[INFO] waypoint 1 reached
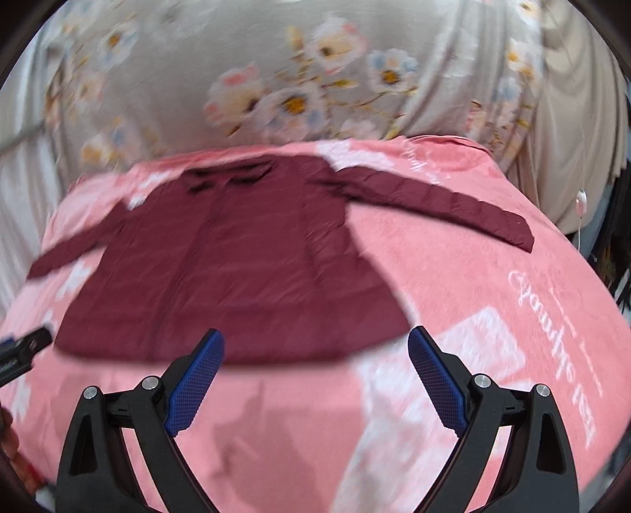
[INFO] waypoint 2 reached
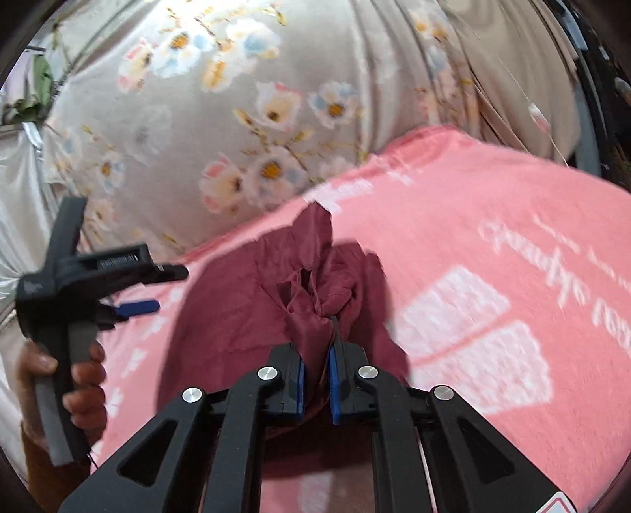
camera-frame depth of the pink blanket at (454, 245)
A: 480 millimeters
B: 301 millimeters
B
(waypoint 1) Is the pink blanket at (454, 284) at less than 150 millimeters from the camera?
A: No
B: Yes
A
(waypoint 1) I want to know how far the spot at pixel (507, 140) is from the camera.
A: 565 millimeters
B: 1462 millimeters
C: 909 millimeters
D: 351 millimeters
A
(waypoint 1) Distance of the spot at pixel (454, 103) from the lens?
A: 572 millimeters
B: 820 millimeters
A
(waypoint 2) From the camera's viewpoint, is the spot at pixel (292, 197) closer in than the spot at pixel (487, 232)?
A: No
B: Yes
A
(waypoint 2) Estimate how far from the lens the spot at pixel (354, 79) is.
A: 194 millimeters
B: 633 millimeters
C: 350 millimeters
B
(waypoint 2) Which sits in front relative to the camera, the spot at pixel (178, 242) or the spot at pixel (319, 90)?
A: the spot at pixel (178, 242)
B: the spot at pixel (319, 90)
B
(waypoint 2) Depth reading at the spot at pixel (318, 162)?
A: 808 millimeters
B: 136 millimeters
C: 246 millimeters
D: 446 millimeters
A
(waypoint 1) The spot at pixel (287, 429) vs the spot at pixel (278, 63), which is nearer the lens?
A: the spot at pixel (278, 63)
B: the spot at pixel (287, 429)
B
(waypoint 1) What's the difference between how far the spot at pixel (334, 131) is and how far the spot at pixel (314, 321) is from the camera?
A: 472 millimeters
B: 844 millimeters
A
